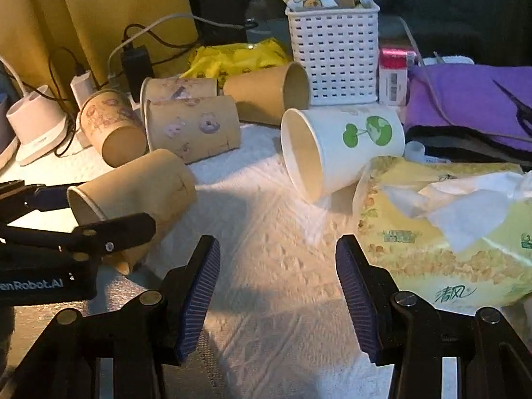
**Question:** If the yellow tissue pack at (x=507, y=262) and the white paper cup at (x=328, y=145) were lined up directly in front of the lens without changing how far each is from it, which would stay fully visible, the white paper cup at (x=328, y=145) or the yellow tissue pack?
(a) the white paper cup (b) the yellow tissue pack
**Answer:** (b) the yellow tissue pack

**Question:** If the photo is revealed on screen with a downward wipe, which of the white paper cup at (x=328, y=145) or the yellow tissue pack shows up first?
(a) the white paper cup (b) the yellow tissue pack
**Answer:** (a) the white paper cup

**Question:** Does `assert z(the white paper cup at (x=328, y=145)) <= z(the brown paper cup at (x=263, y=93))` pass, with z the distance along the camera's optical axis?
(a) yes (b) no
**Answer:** (a) yes

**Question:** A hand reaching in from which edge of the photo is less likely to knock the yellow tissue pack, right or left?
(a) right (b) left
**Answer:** (b) left

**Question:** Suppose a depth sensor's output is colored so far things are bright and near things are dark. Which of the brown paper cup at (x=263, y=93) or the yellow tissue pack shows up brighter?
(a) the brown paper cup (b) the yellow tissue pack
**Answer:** (a) the brown paper cup

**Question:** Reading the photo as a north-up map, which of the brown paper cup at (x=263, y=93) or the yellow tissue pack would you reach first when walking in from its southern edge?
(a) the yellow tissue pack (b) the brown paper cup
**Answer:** (a) the yellow tissue pack

